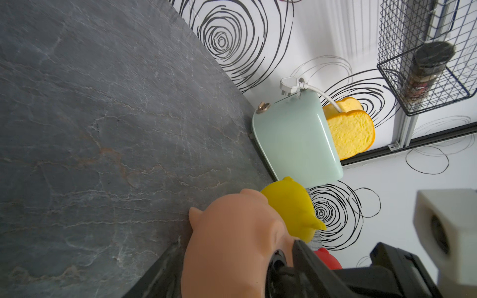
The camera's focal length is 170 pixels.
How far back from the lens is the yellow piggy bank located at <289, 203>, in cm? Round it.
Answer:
Approx. 28 cm
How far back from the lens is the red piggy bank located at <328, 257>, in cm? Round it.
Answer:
Approx. 38 cm
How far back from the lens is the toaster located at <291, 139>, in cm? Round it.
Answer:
Approx. 37 cm
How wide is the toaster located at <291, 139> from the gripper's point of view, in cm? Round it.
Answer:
Approx. 15 cm
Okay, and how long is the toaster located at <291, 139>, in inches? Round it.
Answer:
Approx. 9 in
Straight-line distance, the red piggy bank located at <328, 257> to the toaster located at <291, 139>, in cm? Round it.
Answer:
Approx. 27 cm
